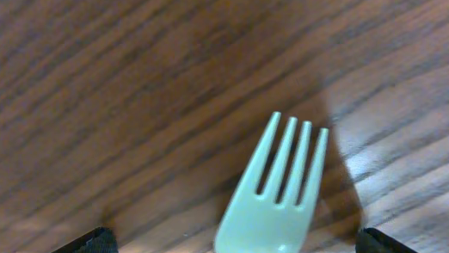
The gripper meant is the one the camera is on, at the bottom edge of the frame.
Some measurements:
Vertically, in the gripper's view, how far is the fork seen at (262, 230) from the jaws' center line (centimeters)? up: 0.7 centimetres
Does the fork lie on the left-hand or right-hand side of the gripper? right
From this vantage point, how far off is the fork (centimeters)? 9.1 centimetres
